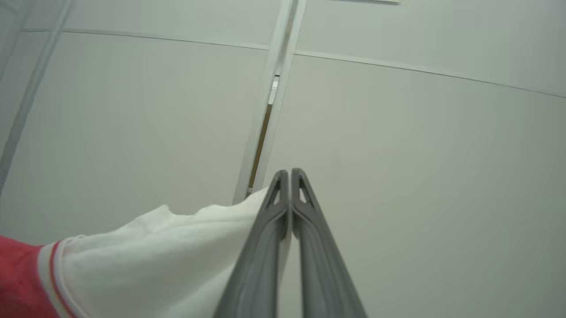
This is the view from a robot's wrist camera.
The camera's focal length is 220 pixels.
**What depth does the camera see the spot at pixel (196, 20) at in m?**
It's roughly 0.842 m from the lens.

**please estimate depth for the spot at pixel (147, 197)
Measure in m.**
Looks like 0.723 m.

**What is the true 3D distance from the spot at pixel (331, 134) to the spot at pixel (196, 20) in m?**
Somewhere around 0.694 m.

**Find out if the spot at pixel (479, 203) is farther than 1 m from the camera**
Nope

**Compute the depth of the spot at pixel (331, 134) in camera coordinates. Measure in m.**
I'd say 0.696 m.

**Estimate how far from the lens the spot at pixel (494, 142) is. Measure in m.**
Roughly 0.633 m from the viewpoint.

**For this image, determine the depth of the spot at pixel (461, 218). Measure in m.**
Roughly 0.611 m from the viewpoint.

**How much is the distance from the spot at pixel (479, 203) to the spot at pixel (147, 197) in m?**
It's about 1.023 m.

